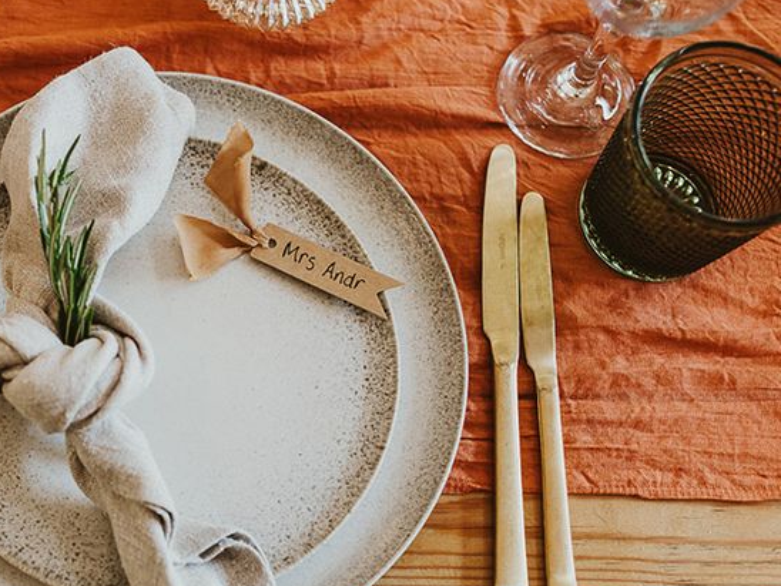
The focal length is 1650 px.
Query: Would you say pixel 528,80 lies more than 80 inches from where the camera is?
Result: no
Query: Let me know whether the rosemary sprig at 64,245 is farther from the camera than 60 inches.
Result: no
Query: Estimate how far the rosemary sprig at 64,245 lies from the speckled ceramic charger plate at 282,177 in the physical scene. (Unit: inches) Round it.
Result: about 5 inches
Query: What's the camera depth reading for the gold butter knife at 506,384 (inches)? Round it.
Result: about 31 inches
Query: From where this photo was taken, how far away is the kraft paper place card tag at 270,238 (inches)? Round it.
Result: about 31 inches
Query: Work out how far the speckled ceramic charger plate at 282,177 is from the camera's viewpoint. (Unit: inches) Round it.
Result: about 32 inches
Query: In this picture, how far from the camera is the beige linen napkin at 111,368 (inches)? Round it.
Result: about 29 inches
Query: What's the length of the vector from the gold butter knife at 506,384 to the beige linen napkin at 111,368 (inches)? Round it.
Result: about 8 inches
